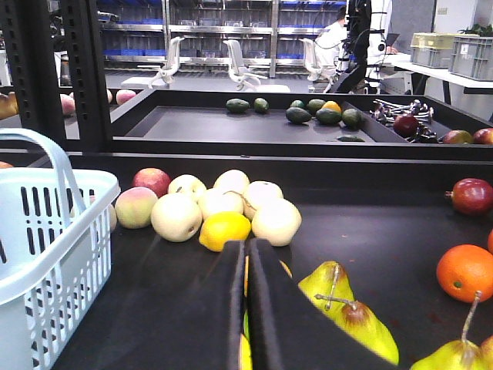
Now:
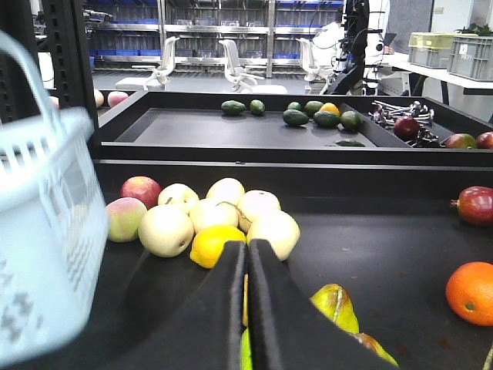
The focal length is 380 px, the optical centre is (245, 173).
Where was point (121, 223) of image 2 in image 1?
[134, 210]
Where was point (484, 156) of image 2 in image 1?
[478, 151]
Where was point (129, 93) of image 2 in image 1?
[136, 91]
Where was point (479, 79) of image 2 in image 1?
[479, 78]
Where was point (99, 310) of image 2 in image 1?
[116, 287]
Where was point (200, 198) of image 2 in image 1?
[208, 188]
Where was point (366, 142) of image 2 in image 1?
[366, 138]
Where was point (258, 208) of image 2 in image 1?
[262, 197]
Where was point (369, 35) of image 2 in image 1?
[371, 35]
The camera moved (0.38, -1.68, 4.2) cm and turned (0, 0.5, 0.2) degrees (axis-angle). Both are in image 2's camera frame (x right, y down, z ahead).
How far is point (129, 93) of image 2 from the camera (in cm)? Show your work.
In image 1: (136, 91)
Lens distortion: small
Corrected for the turn = (136, 91) rotated by (0, -0.5, -0.2) degrees = (132, 91)
Disparity in x = 132 - 129 = 3 px, too small to triangulate
Estimated depth ≈ 156.4 cm
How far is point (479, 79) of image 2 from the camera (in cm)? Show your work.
In image 1: (479, 78)
Lens distortion: small
Corrected for the turn = (479, 78) rotated by (0, -0.5, -0.2) degrees = (474, 78)
Disparity in x = 474 - 479 = -5 px, too small to triangulate
Estimated depth ≈ 208.4 cm
